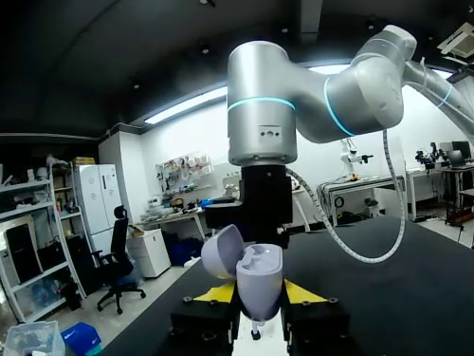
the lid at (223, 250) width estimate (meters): 0.024
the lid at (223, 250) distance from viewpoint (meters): 0.105
